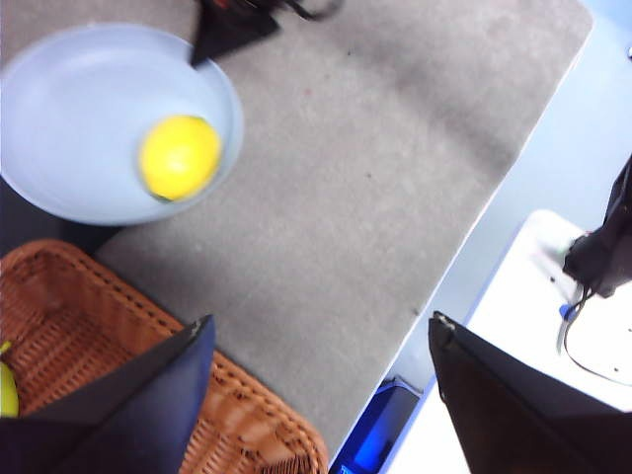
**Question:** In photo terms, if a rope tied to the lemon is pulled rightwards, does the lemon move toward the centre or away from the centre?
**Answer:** toward the centre

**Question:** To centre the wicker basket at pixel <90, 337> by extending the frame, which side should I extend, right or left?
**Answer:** left

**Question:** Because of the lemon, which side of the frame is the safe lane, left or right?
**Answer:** right

